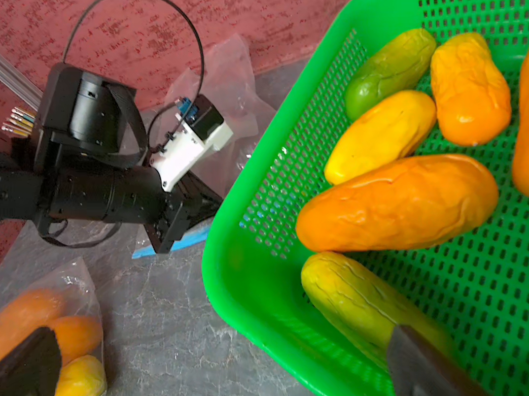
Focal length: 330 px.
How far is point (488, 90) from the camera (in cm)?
27.4
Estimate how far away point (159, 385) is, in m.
0.34
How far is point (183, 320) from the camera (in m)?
0.37
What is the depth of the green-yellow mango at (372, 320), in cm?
22.6
